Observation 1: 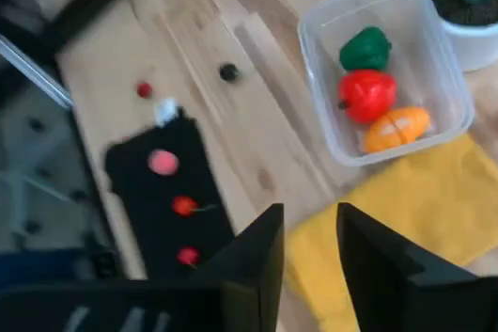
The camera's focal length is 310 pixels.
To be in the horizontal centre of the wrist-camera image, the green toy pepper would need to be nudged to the left.
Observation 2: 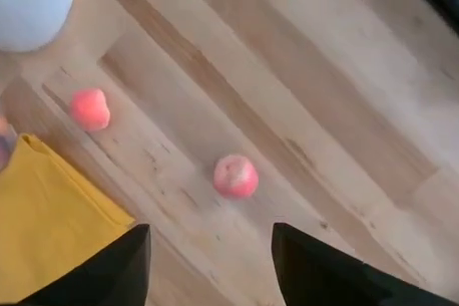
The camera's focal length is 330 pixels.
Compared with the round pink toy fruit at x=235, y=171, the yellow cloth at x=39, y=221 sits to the left in the photo.
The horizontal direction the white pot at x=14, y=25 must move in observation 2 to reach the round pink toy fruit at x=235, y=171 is right.
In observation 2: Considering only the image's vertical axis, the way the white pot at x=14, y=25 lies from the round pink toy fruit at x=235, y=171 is up.
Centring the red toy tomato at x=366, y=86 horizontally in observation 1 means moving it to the left.
